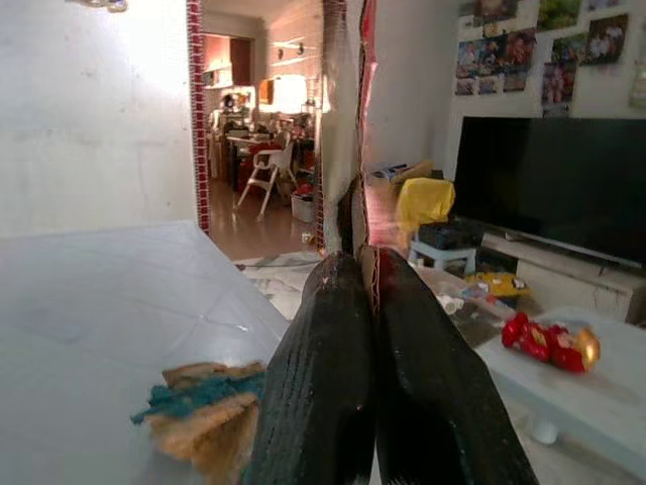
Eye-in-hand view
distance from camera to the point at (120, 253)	32.0 inches
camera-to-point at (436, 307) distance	2.8 inches
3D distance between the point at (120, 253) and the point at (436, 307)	33.5 inches
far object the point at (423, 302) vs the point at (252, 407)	the point at (252, 407)
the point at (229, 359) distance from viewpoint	17.3 inches
